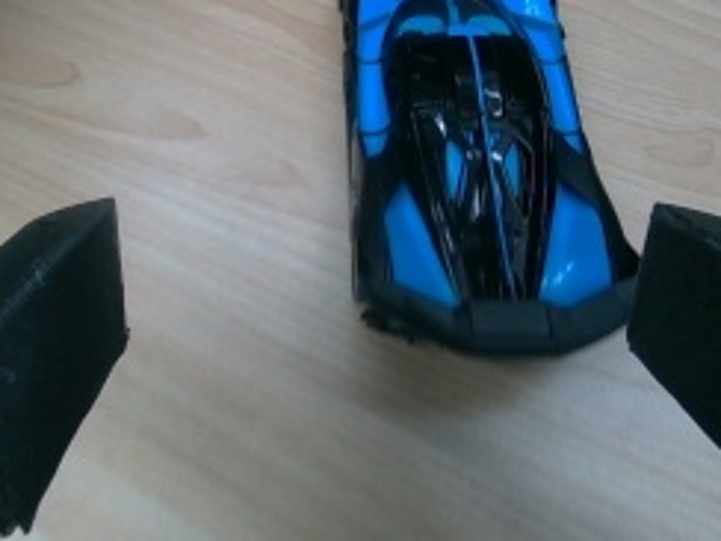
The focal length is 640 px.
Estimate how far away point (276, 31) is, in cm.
22.4
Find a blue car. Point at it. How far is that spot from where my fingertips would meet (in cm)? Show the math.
Where the fingertips would meet: pixel (363, 243), depth: about 11.2 cm
Blue car: pixel (494, 255), depth: about 15.1 cm
Forward = object depth - fingertip depth = 15.1 - 11.2 = 3.9 cm
Right of the fingertips: about 3.4 cm
Down from the fingertips: about 0.5 cm
Distance = sqrt(forward^2 + right^2 + down^2) = sqrt(3.9^2 + 3.4^2 + 0.5^2) = 5.2 cm
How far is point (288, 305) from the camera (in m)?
0.175
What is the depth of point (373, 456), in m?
0.156
